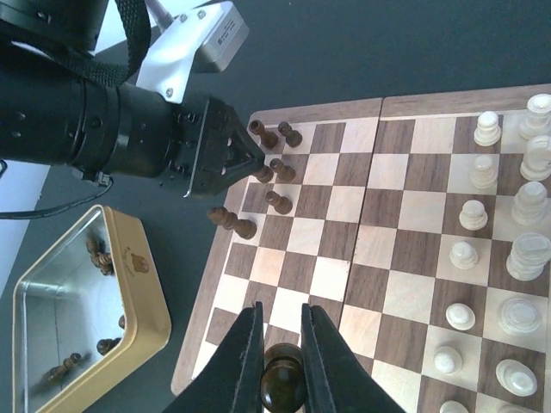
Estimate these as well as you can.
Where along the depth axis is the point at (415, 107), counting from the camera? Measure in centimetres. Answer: 27.1 cm.
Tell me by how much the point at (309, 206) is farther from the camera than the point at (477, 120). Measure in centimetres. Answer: 6.9 cm.
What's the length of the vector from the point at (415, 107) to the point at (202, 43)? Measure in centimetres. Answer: 17.2 cm.
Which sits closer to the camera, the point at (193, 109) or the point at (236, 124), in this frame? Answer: The point at (193, 109).
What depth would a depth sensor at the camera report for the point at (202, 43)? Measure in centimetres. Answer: 20.9 cm.
